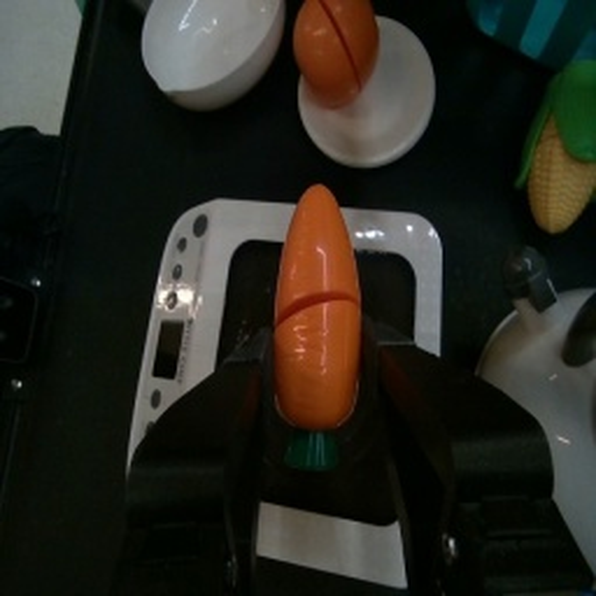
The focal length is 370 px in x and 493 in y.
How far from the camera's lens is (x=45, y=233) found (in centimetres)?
29.8

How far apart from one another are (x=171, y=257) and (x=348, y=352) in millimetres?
168

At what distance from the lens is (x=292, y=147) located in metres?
0.286

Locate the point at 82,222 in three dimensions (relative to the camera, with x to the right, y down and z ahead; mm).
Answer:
(-178, -48, 300)

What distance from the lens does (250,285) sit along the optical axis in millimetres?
236

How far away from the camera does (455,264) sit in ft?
0.792

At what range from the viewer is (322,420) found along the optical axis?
129 mm

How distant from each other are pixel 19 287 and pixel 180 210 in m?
0.128

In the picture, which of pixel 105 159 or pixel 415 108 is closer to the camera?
pixel 415 108

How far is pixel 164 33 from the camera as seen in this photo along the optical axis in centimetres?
30.9

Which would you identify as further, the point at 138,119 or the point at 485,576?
the point at 138,119

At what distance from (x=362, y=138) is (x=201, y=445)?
9.27 inches

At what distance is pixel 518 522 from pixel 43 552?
28.0 cm

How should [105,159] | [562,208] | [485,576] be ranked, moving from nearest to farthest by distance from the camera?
1. [485,576]
2. [562,208]
3. [105,159]

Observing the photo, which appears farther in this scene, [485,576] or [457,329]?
[457,329]

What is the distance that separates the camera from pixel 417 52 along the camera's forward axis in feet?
0.921

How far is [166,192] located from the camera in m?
0.294

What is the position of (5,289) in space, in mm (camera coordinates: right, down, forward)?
(-216, -5, 267)

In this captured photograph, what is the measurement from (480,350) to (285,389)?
150mm

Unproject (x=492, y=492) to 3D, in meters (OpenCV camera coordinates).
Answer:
(0.038, 0.028, 0.071)

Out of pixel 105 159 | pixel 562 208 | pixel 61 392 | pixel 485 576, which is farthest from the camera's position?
pixel 105 159

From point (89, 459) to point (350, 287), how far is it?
210mm

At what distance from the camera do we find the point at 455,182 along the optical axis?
0.842 feet
